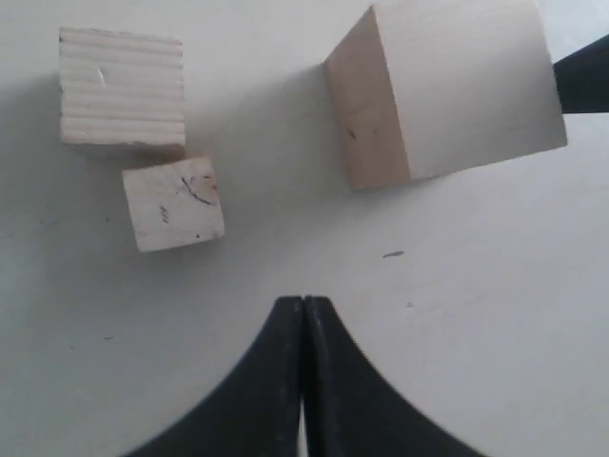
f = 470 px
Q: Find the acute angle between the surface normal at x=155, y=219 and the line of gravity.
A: 0 deg
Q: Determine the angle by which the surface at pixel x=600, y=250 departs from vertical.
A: 90 deg
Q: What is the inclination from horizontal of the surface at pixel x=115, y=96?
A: 0 deg
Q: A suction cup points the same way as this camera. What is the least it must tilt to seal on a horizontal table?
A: 14 deg
